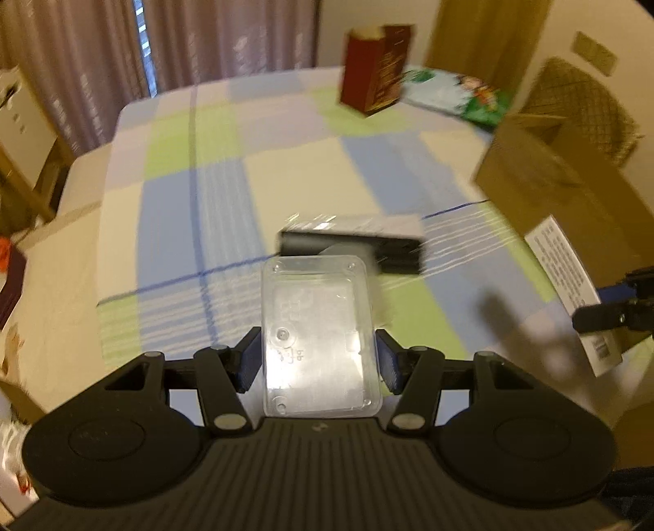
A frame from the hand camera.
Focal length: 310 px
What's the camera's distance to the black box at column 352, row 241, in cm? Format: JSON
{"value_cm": 30.1}
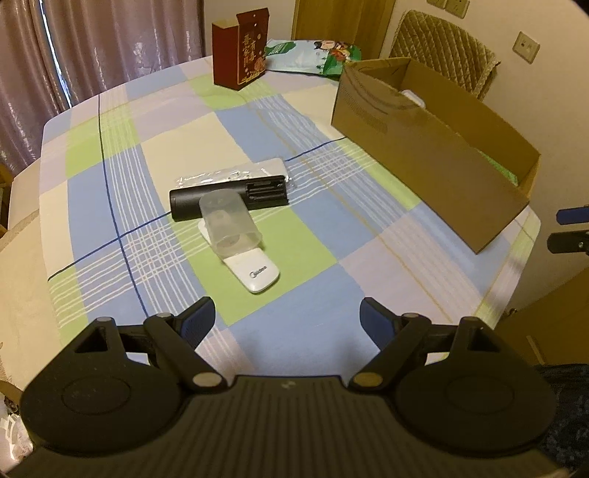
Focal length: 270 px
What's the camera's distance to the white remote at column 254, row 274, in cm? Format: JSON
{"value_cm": 28.9}
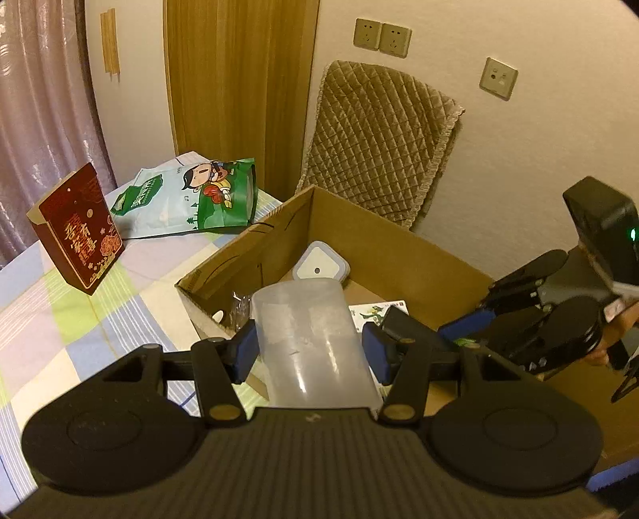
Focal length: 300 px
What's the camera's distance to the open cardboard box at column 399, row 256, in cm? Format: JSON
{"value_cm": 35.0}
